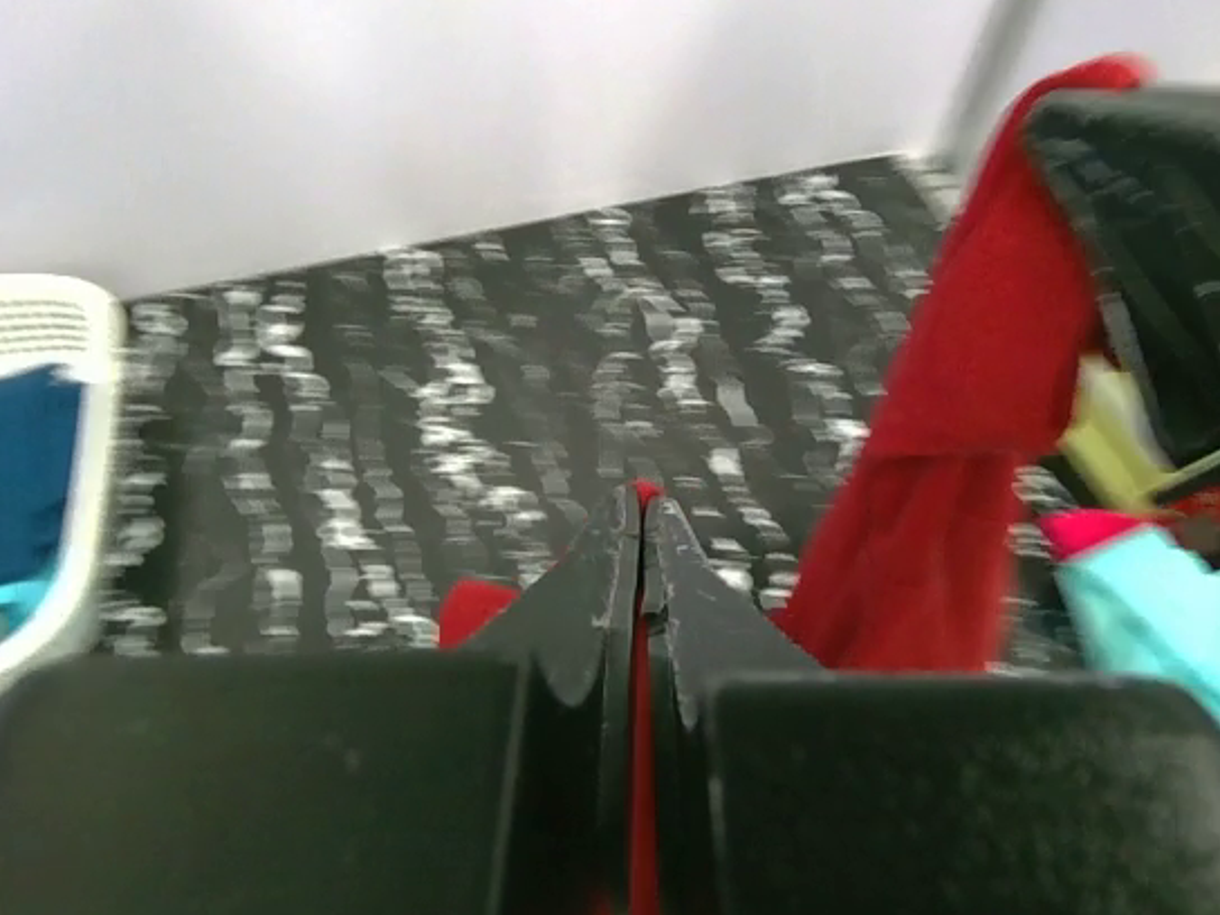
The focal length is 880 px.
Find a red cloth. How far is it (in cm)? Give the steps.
Location: (1010, 339)
Edges: (910, 333), (1070, 400)
Apparent span = sqrt((1070 - 910)**2 + (400 - 333)**2) = 173 px
Real span ~ 3.8 cm
Depth = focal length * real span / apparent span = 880 * 3.8 / 173 = 19.3 cm
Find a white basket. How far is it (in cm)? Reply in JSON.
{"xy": [5, 324], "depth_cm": 72.7}
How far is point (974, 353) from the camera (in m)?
0.191
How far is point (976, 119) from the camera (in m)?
1.017
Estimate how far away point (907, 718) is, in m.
0.033
